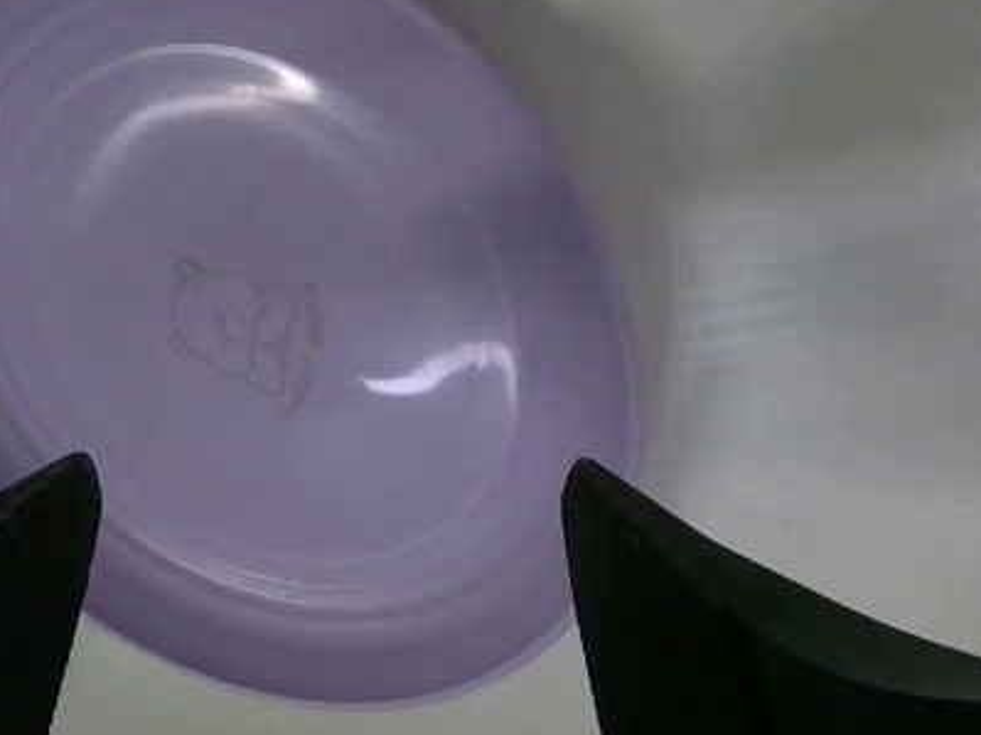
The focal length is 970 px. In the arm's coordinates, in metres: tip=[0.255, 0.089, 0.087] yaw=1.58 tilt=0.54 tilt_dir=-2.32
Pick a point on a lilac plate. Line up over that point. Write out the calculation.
Lilac plate: pixel (237, 291)
Going straight down, the gripper lands at: (475, 294)
Error right in the image ≈ -0.058 m
Error up in the image ≈ -0.009 m
Image right, in the arm's axes = (cos(yaw), sin(yaw)) = (cos(1.58), sin(1.58)) = (-0.009, 1.000)
Image up, in the arm's axes = (-sin(yaw), cos(yaw)) = (-1.000, -0.009)
Move = error right × image right + error up × image up = -0.058 × (-0.009, 1.000) + (-0.009) × (-1.000, -0.009) = (0.010, -0.058) m
New position = tip + move = (0.255, 0.089) + (0.010, -0.058) = (0.265, 0.031) m
Distance to move = √(0.010² + (-0.058)²) = 0.059 m
Lined up before the move (within 0.02 m)? 0.059 ≥ 0.02, so no
